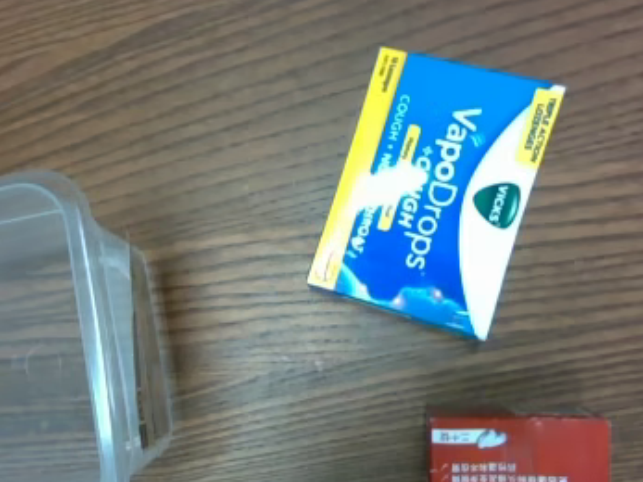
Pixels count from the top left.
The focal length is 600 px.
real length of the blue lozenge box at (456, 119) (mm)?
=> 111
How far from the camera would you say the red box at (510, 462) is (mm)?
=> 249
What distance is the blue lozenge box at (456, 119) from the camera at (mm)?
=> 260
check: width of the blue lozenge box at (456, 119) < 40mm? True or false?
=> false
